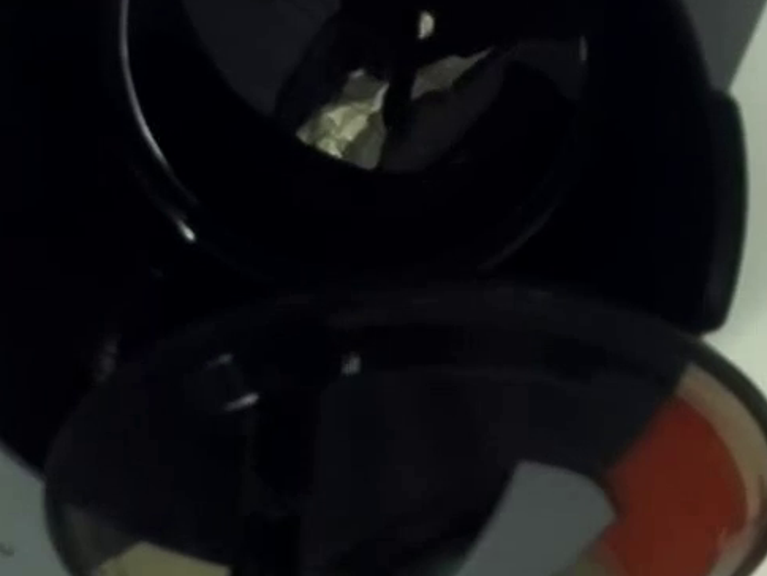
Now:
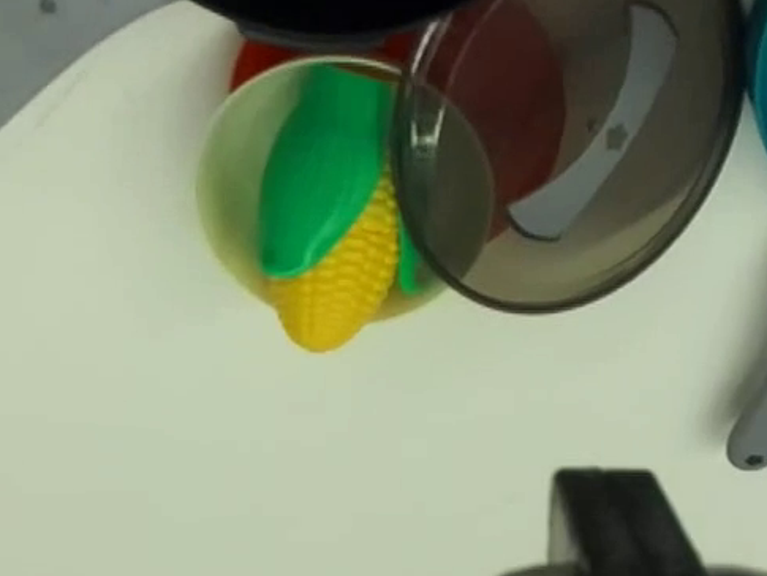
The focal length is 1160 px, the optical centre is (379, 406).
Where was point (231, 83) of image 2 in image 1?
hidden
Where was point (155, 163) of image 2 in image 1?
out of view
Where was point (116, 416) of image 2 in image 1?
out of view
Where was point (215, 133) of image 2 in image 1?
out of view
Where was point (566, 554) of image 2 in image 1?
on the gripper
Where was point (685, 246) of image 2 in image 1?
out of view
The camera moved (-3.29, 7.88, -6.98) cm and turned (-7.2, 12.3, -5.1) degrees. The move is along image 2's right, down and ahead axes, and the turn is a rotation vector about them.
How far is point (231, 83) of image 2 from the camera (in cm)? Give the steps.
In image 1: hidden, so can't triangulate
Depth by eye: about 32.0 cm
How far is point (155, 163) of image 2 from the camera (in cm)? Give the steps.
In image 1: out of view, so can't triangulate
Depth by eye: about 35.2 cm
